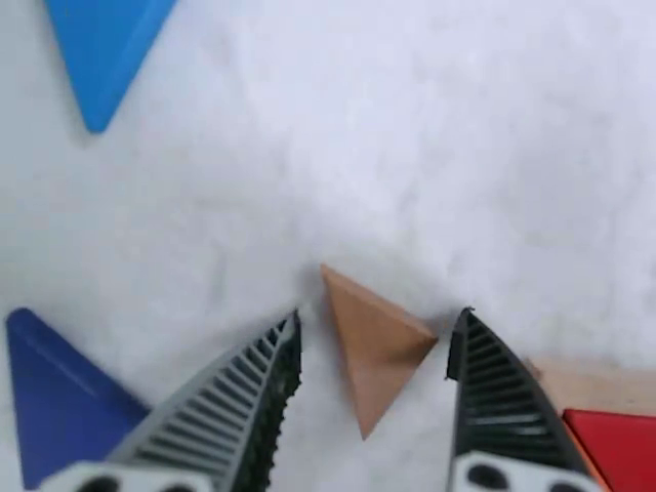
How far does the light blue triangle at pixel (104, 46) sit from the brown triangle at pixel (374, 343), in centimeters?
about 8.4 cm
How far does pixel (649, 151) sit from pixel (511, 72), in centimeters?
about 4.0 cm
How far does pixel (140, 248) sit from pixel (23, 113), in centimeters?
about 3.6 cm
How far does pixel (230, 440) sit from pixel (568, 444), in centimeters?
about 5.9 cm
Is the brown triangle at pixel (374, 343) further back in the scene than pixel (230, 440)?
yes
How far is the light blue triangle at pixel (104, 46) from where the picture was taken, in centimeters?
about 8.7 cm
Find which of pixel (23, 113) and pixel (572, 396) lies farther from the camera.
pixel (572, 396)
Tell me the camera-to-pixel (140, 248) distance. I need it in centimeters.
about 10.7 cm
